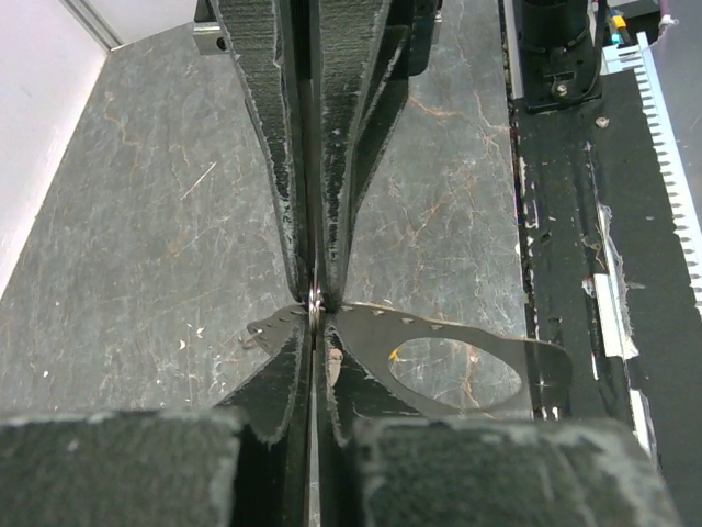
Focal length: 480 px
greater camera distance (the point at 306,178, the point at 441,288) = the point at 441,288
depth gap the point at 110,236 vs the point at 545,112 = 5.5 inches
the point at 385,172 camera distance = 20.7 inches
the point at 87,187 camera range = 27.7 inches
measured depth of the point at 699,416 = 13.2 inches
